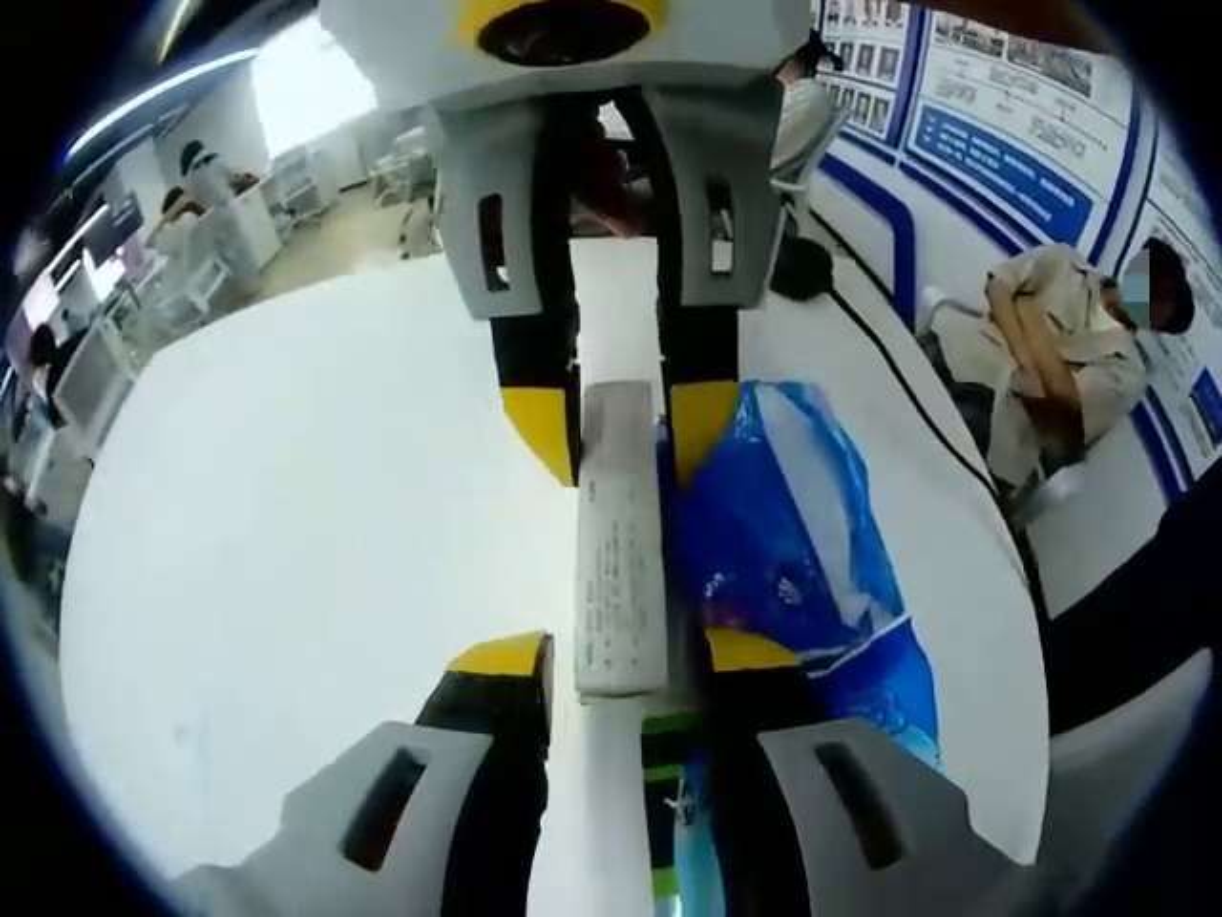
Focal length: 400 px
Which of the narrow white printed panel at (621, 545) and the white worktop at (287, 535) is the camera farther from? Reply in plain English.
From the camera's viewpoint, the farther of the narrow white printed panel at (621, 545) and the white worktop at (287, 535) is the white worktop.
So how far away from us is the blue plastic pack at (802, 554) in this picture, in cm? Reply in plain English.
Measured from the camera, the blue plastic pack at (802, 554) is 13.1 cm away.
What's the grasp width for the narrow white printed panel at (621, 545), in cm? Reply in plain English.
Width-wise, the narrow white printed panel at (621, 545) comes in at 2.6 cm.
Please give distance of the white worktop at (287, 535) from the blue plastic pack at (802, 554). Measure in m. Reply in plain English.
The distance of the white worktop at (287, 535) from the blue plastic pack at (802, 554) is about 0.276 m.
